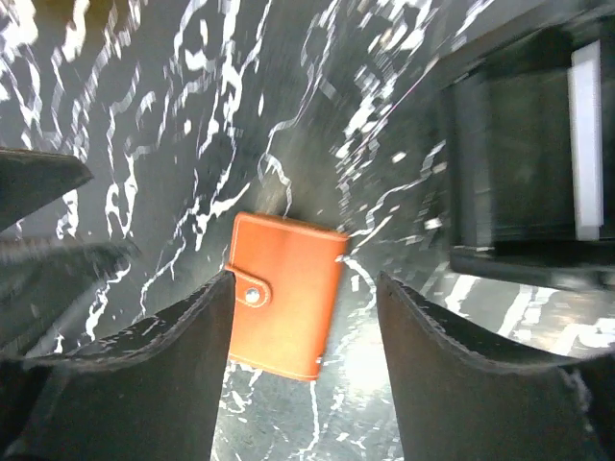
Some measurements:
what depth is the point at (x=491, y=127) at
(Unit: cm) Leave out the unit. 23.0
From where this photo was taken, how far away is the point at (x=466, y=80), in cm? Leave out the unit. 19.1
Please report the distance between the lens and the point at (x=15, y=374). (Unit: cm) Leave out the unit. 4.1
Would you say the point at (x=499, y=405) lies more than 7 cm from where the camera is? no
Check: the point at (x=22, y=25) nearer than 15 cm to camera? no
